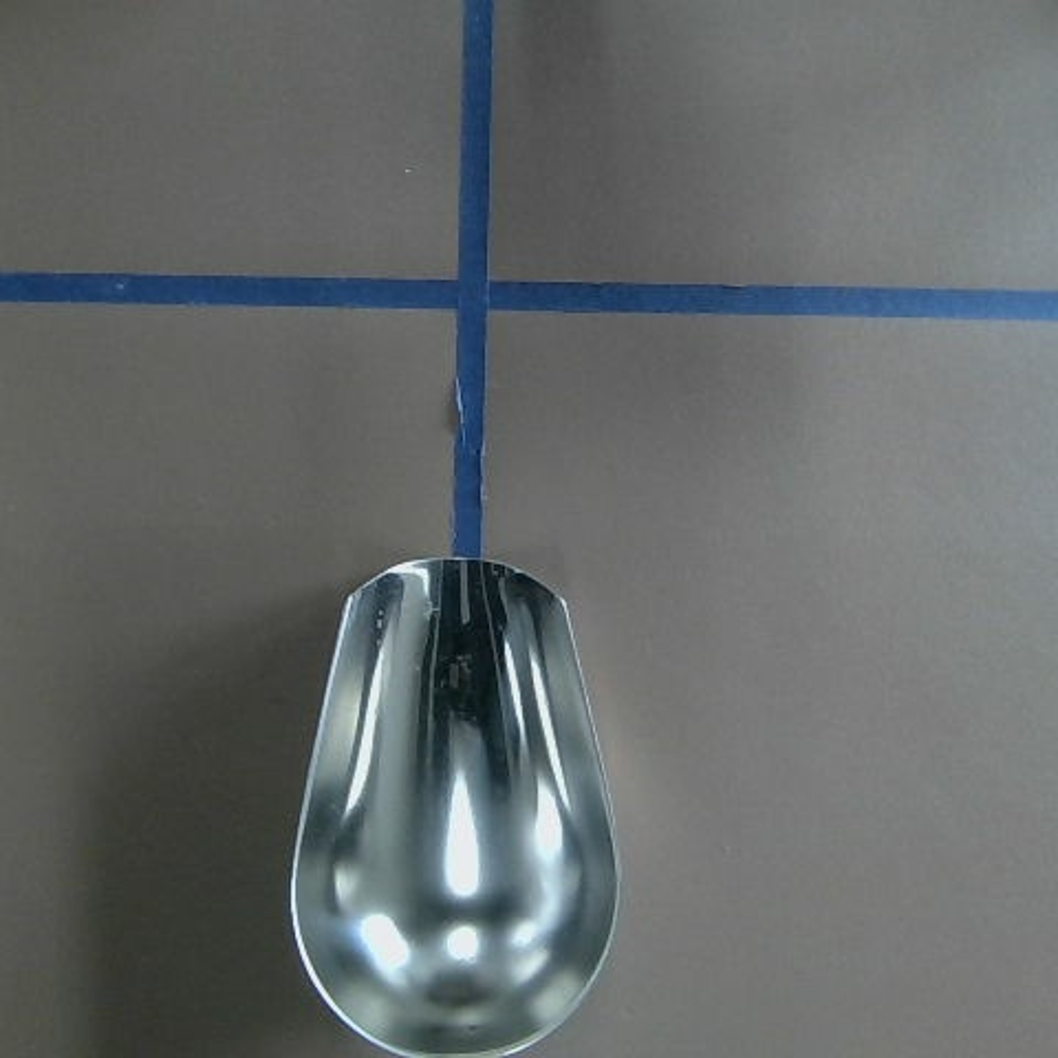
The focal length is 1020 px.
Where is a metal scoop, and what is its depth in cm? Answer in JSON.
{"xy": [455, 880], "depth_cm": 31.4}
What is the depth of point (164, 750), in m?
0.340
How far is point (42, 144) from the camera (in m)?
0.342
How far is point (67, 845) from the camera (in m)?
0.339
